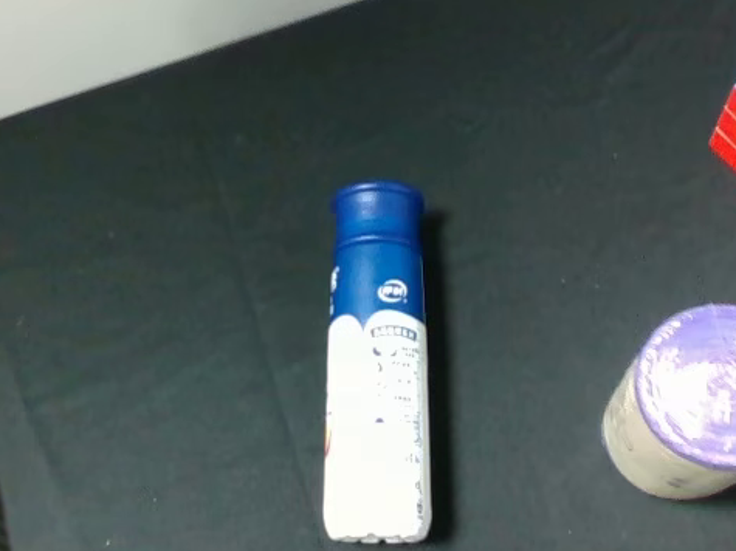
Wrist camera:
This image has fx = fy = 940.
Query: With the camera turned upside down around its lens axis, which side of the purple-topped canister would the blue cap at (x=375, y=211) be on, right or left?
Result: Right.
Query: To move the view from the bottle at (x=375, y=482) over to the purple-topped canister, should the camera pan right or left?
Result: Right.
